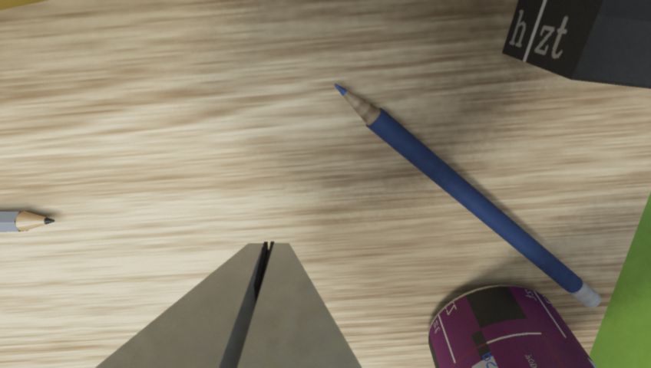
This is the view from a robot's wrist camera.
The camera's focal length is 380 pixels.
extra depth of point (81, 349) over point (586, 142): 4.6 cm
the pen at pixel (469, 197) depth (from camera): 12.4 cm
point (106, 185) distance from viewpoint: 12.9 cm
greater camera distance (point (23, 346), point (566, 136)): Point (23, 346)
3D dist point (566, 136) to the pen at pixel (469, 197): 3.6 cm
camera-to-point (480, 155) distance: 12.4 cm
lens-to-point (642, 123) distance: 11.9 cm
